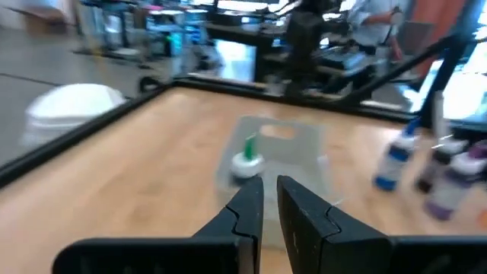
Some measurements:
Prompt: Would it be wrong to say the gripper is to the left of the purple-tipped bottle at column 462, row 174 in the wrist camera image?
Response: no

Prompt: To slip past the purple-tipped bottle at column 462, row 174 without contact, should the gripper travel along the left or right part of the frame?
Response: left

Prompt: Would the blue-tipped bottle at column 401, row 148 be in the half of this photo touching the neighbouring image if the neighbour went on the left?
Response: no

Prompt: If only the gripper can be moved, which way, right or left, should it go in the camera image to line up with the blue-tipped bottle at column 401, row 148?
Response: right

